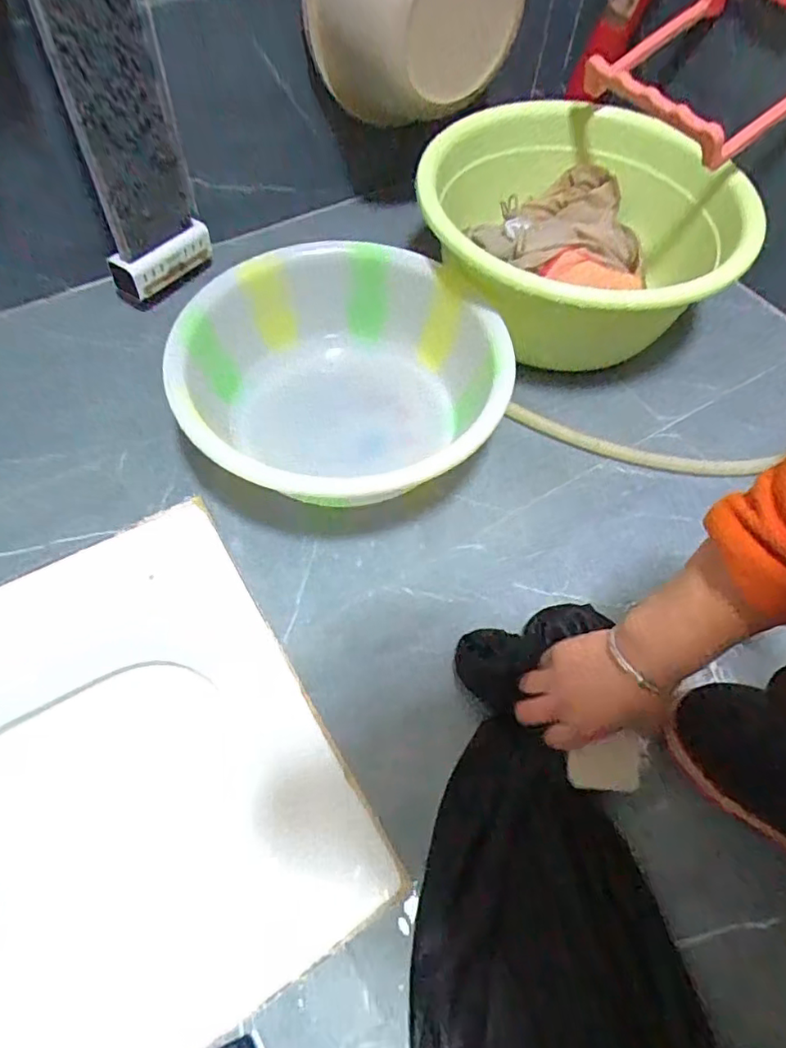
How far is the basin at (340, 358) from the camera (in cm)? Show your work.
Opposite edges: (162, 373), (515, 373)
Actual span: about 39.1 cm
Span in pixels = 515 - 162 = 353 px
Focal length: about 590 px
Depth = focal length * actual span / span in pixels = 590 * 39.1 / 353 = 65.4 cm
